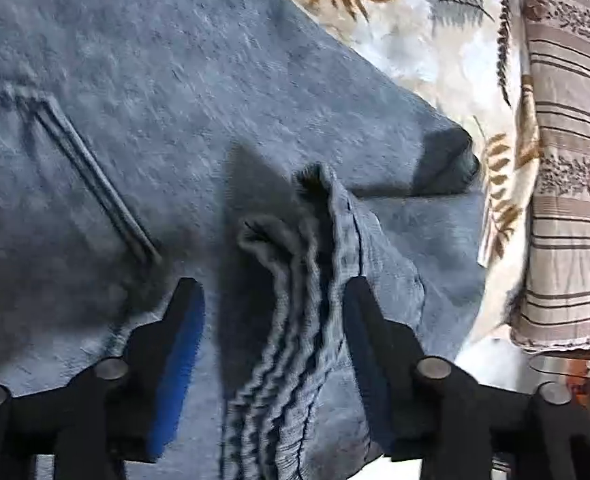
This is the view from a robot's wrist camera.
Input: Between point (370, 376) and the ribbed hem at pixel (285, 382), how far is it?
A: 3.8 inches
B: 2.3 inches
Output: B
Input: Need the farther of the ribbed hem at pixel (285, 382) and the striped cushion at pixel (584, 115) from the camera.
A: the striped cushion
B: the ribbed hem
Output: A
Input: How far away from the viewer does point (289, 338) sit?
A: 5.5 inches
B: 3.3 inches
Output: A
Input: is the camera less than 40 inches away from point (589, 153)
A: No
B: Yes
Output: B
